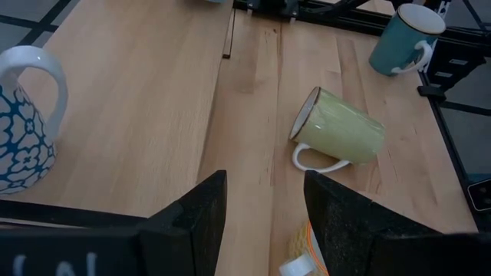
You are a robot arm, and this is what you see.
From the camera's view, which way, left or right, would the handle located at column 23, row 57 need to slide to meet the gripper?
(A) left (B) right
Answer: B
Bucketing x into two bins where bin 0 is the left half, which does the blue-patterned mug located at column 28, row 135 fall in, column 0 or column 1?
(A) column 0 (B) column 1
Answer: A
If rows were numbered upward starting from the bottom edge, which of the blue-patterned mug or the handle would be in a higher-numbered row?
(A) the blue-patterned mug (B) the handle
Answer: B
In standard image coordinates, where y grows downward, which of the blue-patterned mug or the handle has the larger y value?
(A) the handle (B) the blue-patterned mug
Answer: B
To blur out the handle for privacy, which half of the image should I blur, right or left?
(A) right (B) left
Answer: B
